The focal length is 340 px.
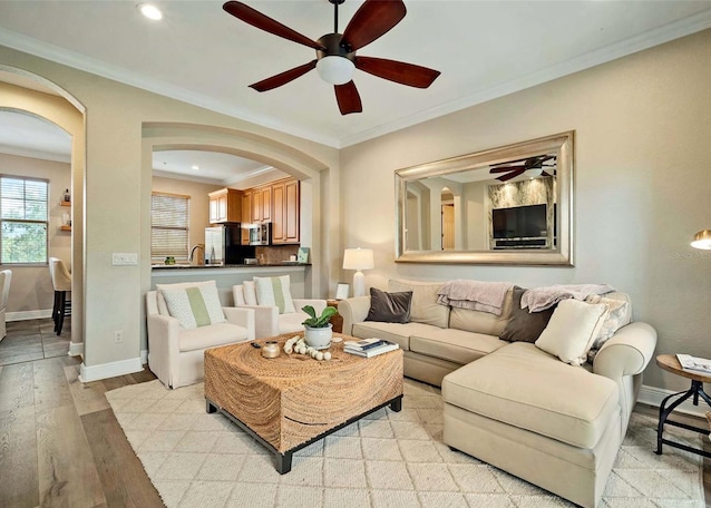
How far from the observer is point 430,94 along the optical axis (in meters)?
3.67

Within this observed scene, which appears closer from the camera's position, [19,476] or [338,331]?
[19,476]

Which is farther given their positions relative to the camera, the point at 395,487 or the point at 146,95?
the point at 146,95

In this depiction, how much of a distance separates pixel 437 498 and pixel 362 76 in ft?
11.1

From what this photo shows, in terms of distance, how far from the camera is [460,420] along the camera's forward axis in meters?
1.95

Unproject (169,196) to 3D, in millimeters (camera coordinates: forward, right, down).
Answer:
(7398, -4021, -1244)

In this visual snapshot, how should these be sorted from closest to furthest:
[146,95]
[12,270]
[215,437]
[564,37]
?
[215,437] < [564,37] < [146,95] < [12,270]

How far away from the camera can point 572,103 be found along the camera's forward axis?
10.0ft

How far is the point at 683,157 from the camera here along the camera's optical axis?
2.54 metres

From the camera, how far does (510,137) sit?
11.3 ft

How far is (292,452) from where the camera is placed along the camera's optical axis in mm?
1837

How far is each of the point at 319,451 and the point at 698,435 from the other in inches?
96.2

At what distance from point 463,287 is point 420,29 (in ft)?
7.50

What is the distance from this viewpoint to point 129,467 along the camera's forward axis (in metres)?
1.87

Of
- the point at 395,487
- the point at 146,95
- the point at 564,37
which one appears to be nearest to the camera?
the point at 395,487

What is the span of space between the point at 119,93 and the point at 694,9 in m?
4.74

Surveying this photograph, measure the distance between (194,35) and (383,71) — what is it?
1572mm

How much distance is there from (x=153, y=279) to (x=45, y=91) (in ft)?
7.57

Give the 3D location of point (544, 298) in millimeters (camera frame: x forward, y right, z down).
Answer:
(2747, 1523, 355)

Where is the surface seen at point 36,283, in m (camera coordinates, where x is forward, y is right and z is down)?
(5.99, -5.61, 0.52)

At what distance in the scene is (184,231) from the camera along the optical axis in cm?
763

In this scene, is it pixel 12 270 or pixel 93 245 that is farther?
pixel 12 270

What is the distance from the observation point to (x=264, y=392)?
6.18 feet
